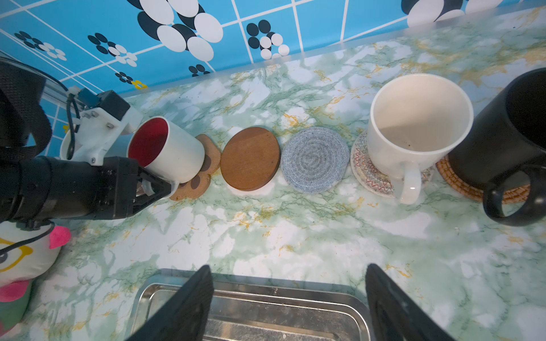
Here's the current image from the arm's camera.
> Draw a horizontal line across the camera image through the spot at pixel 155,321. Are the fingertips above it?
Yes.
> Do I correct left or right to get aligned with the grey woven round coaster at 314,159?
Right.
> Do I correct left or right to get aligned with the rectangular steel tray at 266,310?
Left.
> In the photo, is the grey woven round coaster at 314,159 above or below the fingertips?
Above.
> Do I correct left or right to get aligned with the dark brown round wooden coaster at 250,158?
Left.
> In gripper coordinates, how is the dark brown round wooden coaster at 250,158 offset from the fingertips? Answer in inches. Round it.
Left: 2 in, down: 2 in, forward: 9 in.
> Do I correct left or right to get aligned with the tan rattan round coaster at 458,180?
Right.
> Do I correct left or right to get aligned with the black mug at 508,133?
Right.
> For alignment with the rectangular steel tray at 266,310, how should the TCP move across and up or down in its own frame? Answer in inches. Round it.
Left: 1 in, down: 7 in.
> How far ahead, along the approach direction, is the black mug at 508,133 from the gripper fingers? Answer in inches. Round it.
4 in.
